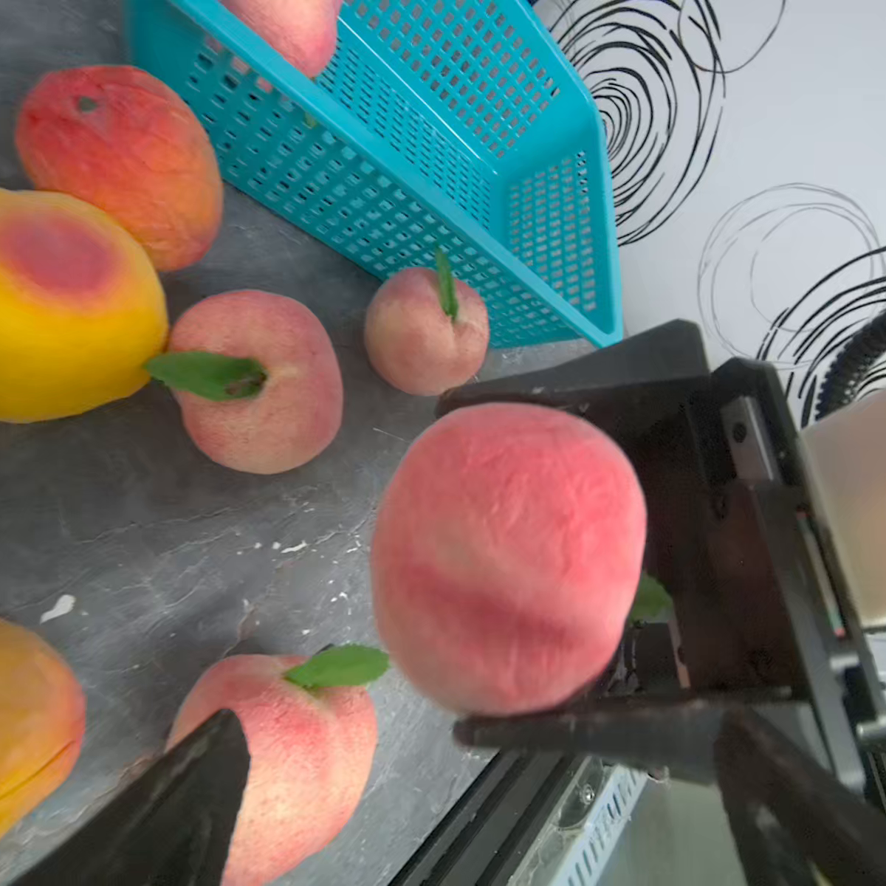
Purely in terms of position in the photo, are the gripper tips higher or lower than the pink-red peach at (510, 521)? lower
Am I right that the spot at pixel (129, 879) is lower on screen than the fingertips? yes
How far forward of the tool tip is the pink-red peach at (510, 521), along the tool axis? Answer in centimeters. 2.5
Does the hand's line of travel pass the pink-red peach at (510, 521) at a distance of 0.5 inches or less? no
